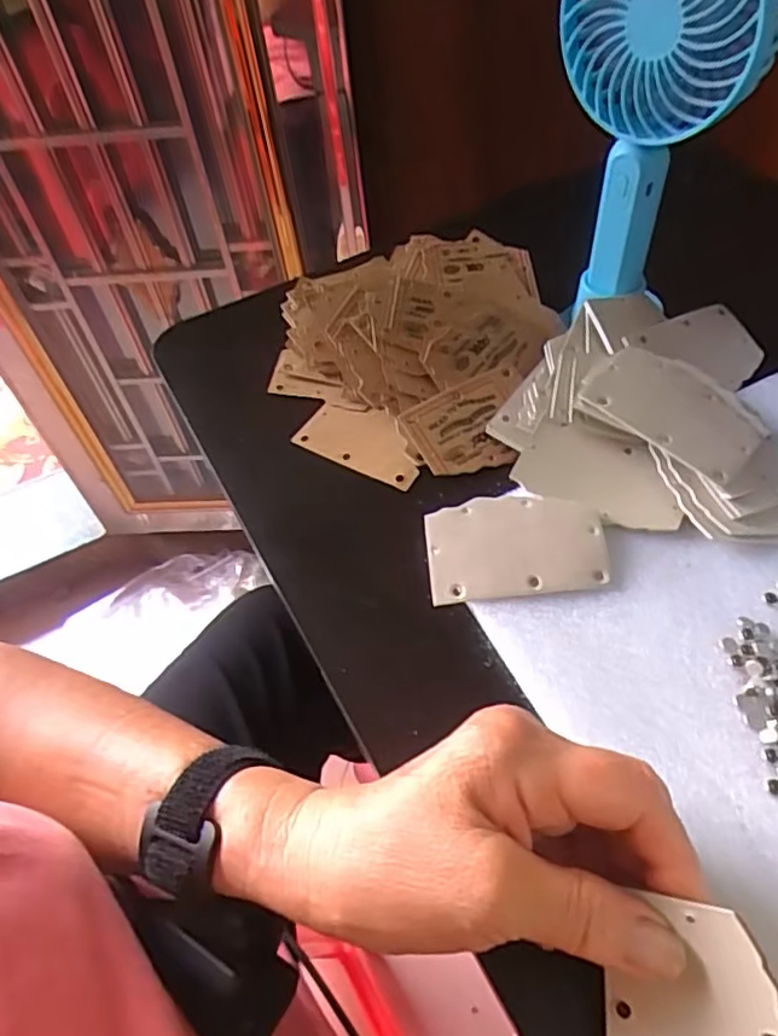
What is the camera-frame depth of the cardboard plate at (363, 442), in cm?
40.3
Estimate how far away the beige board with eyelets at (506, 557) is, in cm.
33.5
